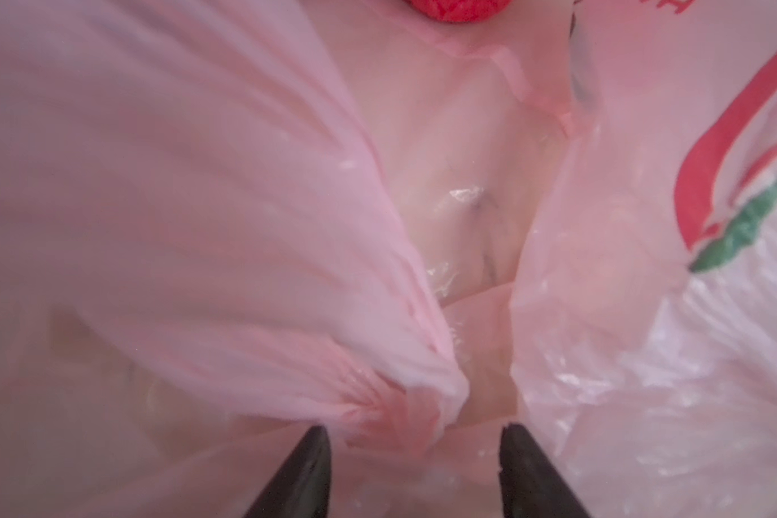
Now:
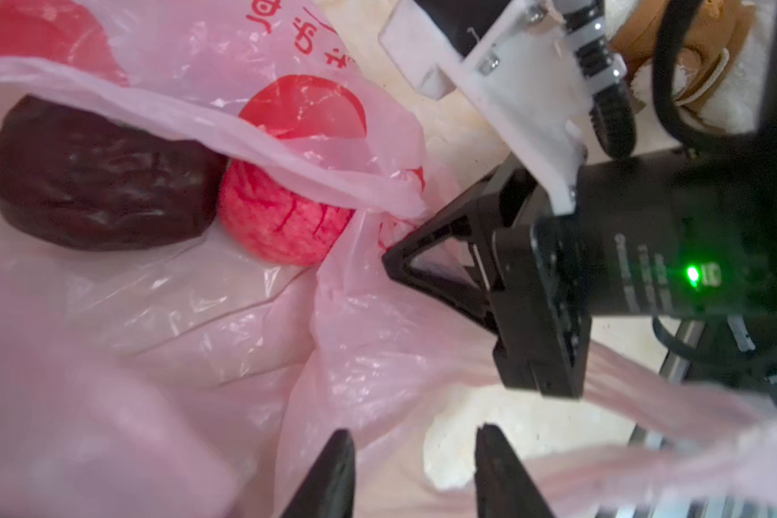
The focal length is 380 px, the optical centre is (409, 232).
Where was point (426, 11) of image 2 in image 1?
moved
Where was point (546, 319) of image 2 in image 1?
moved
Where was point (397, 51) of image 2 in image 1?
moved
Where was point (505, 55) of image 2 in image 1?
out of view
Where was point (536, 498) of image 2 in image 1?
on the gripper
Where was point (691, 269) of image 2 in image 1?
out of view
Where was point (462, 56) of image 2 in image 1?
out of view
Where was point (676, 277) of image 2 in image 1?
out of view
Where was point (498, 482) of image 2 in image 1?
on the gripper
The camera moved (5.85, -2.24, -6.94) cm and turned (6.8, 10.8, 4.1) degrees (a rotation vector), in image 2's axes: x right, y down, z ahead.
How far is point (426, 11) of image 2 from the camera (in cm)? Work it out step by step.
Same point in image 1: it moved, so can't triangulate
Estimated depth ≈ 12.9 cm
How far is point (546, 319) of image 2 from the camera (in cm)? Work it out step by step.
Same point in image 1: it moved, so can't triangulate
Estimated depth ≈ 12.3 cm
